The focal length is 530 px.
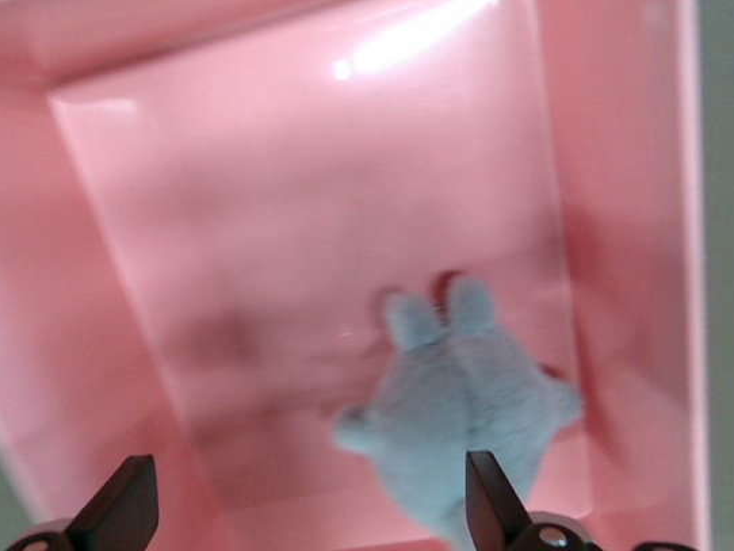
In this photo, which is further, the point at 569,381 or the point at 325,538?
the point at 325,538

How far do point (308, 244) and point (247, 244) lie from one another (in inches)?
1.21

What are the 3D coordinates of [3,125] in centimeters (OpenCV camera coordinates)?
(-15.1, -6.2, 20.9)

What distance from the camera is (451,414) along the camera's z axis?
0.756ft

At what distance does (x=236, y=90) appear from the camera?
232 mm

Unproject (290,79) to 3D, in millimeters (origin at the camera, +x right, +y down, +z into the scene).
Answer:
(-34, -87, 230)

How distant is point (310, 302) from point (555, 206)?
127mm

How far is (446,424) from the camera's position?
0.231 metres

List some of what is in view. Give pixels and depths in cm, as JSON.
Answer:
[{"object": "toy", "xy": [458, 412], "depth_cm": 23.0}]

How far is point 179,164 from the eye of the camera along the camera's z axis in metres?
0.246

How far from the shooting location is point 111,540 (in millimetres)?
118

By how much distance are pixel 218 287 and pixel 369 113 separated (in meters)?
0.116

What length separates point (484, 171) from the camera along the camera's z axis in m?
0.242

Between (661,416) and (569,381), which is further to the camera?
(569,381)

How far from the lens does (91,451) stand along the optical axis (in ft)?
0.746

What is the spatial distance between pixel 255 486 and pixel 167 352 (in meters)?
0.100

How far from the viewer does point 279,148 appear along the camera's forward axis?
0.241 meters

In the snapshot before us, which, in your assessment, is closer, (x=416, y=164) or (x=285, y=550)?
(x=416, y=164)
